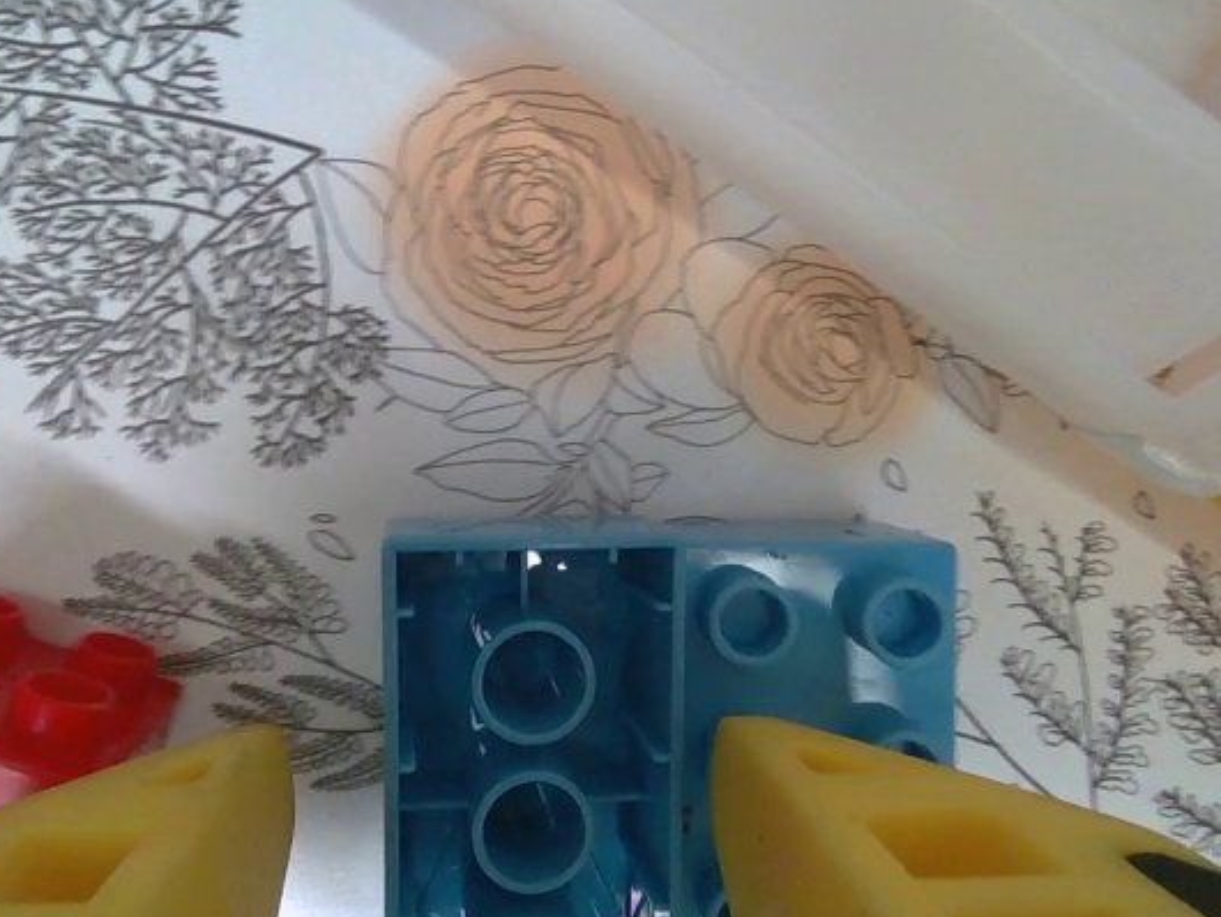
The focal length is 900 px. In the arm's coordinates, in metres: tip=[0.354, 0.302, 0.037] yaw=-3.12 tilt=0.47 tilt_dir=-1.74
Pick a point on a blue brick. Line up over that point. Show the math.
Blue brick: at (669, 724)
Where the gripper would land: (500, 761)
Error right in the image ≈ 0.018 m
Error up in the image ≈ 0.003 m
Image right, in the arm's axes = (cos(yaw), sin(yaw)) = (cos(-3.12), sin(-3.12)) = (-1.000, -0.022)
Image up, in the arm's axes = (-sin(yaw), cos(yaw)) = (0.022, -1.000)
Move = error right × image right + error up × image up = 0.018 × (-1.000, -0.022) + 0.003 × (0.022, -1.000) = (-0.018, -0.003) m
Target = tip + move = (0.354, 0.302) + (-0.018, -0.003) = (0.336, 0.299) m
Length of the move = √((-0.018)² + (-0.003)²) = 0.018 m
Already lined up (within 0.02 m)? 0.018 < 0.02, so yes
